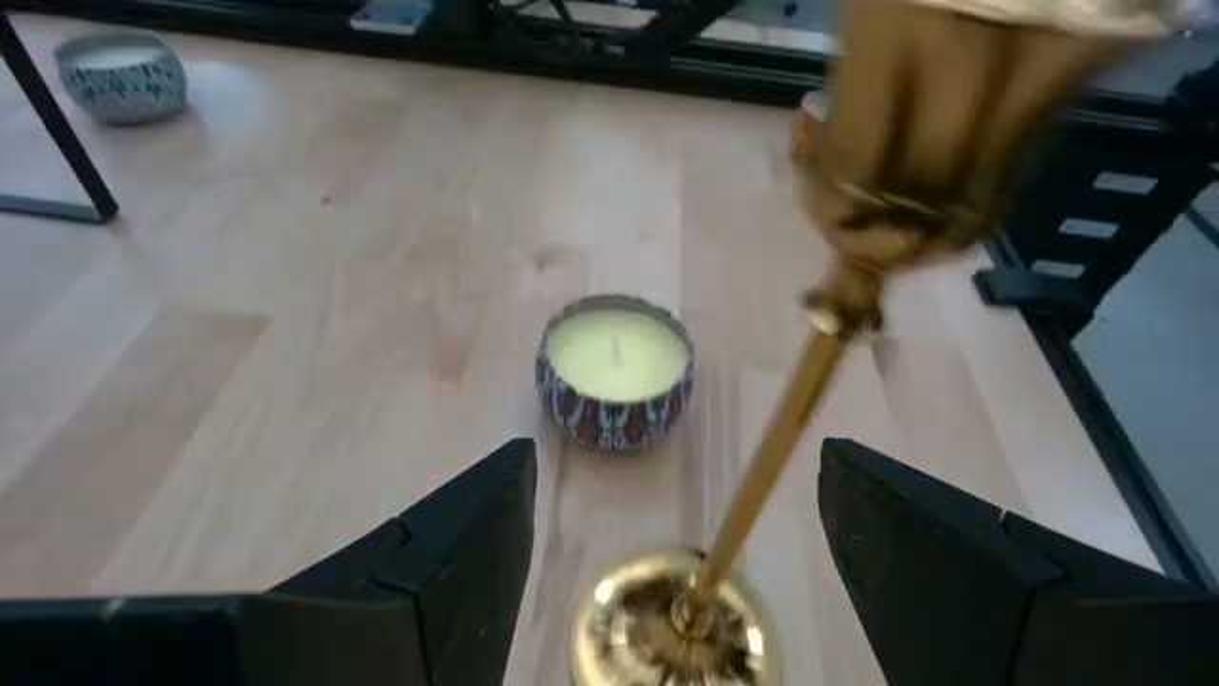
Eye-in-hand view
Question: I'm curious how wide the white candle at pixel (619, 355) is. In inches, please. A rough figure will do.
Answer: 2 inches

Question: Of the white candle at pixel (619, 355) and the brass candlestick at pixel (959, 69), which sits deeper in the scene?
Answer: the white candle

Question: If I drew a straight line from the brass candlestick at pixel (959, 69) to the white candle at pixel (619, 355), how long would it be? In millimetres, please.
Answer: 183 millimetres

